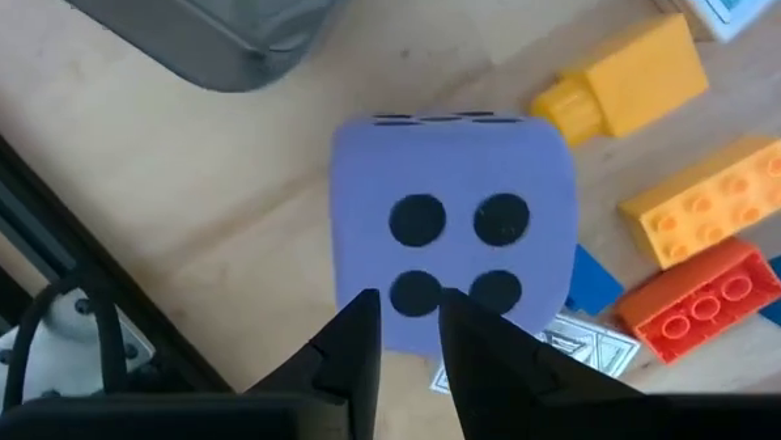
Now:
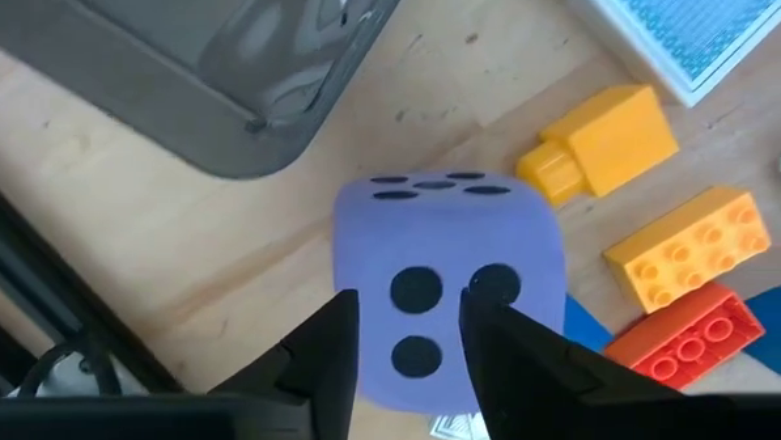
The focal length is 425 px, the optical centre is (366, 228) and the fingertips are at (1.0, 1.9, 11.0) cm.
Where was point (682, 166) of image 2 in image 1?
[710, 111]
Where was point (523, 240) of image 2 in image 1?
[534, 171]
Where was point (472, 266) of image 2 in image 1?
[478, 195]
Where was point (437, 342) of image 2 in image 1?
[437, 278]
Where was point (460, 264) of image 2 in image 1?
[465, 193]
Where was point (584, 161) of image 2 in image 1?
[603, 98]
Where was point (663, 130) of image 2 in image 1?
[695, 67]
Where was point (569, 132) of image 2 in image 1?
[589, 66]
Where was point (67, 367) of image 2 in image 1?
[64, 307]
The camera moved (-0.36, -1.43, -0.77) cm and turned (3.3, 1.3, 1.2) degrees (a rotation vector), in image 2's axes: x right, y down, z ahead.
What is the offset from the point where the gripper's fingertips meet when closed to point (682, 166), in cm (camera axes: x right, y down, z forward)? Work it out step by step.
Match in image 1: (710, 111)
Lens distortion: small
With the camera's turn undone = (710, 111) rotated by (-3.3, -1.3, -1.2) degrees = (687, 132)
Parallax in y = 132 - 166 = -34 px
Pixels from centre = 132 - 228 = -96 px
Depth = (focal length × move down - pixels from centre × move ahead) / parallax = (425 × (-1.43) - (-96) × (-0.77)) / (-34) = (-607.75 - 73.92) / (-34) = -681.67 / (-34) = 20.0 cm
Right of the camera ≈ 15.0 cm
Down from the camera ≈ -2.9 cm
Offset = (right, down, depth) - fingertips = (15.0, -2.9, 20.0) - (1.0, 1.9, 11.0) = (14.0, -4.8, 9.0) cm
Is that point where the fingertips would close? no
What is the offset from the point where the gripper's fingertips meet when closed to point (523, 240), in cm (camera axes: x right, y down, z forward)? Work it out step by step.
Match in image 1: (534, 171)
Lens distortion: small
With the camera's turn undone = (534, 171) rotated by (-3.3, -1.3, -1.2) degrees = (521, 193)
Parallax in y = 193 - 240 = -47 px
Pixels from centre = 193 - 228 = -35 px
Depth = (focal length × move down - pixels from centre × move ahead) / parallax = (425 × (-1.43) - (-35) × (-0.77)) / (-47) = (-607.75 - 26.95) / (-47) = -634.7 / (-47) = 13.5 cm
Right of the camera = (x - centre x) × depth / focal length = (523 - 366) × 13.5 / 425 = 5.0 cm
Down from the camera = (y - centre y) × depth / focal length = (240 - 228) × 13.5 / 425 = 0.4 cm
Offset = (right, down, depth) - fingertips = (5.0, 0.4, 13.5) - (1.0, 1.9, 11.0) = (4.0, -1.5, 2.5) cm
Is that point where the fingertips would close? no
